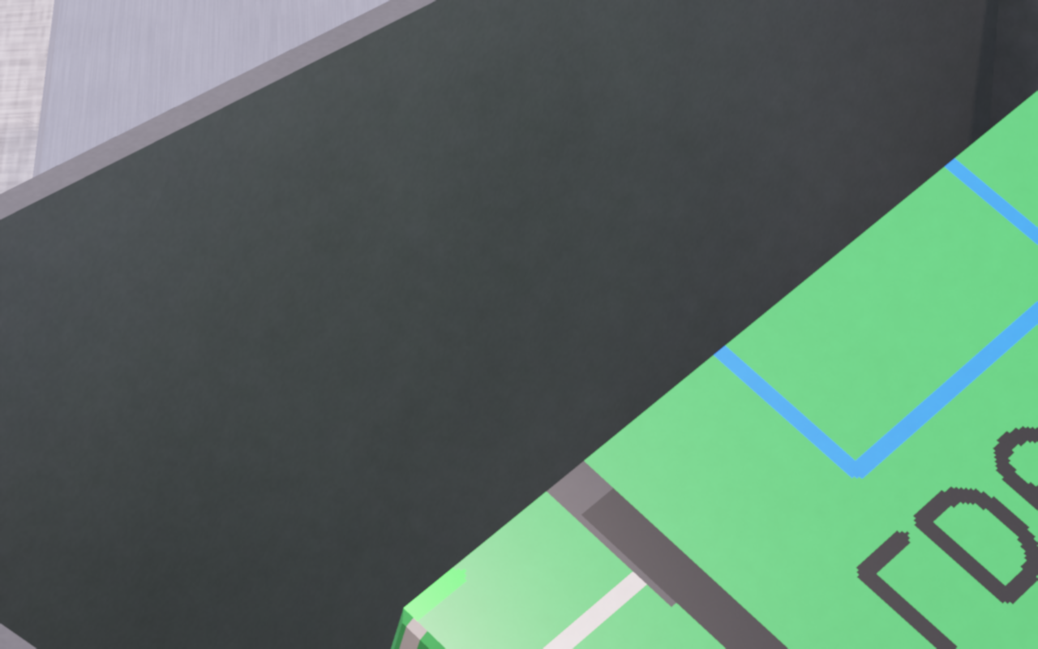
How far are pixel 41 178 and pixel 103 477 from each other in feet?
0.145

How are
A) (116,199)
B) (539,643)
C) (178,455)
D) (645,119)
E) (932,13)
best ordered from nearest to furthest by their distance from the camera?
(539,643) → (116,199) → (178,455) → (645,119) → (932,13)

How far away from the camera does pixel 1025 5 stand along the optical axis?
50.2 centimetres

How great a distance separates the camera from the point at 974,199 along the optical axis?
0.320 m

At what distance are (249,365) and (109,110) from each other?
1.081 ft

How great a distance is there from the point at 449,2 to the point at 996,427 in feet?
0.411

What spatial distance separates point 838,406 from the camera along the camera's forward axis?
0.301 m

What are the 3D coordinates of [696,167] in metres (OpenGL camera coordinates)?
(0.027, 0.024, -0.458)

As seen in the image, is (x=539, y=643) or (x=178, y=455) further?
(x=178, y=455)

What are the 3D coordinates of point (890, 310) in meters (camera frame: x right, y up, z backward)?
(0.038, 0.001, -0.309)

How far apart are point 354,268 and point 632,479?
123 mm

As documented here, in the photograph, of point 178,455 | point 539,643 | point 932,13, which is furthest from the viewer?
point 932,13

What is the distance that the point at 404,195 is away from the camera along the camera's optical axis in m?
0.409

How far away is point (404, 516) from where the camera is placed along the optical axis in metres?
0.437

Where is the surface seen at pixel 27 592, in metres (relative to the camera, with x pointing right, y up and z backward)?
(-0.063, -0.034, -0.384)

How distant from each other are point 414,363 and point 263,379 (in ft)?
0.099

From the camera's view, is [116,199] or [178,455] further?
[178,455]

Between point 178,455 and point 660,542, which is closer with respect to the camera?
point 660,542

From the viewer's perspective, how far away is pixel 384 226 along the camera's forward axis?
0.409 metres

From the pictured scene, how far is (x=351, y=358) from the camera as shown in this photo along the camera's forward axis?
16.32 inches

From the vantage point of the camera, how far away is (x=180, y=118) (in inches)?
14.75

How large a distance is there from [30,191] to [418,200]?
0.068 meters

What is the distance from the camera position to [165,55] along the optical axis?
2.426 feet
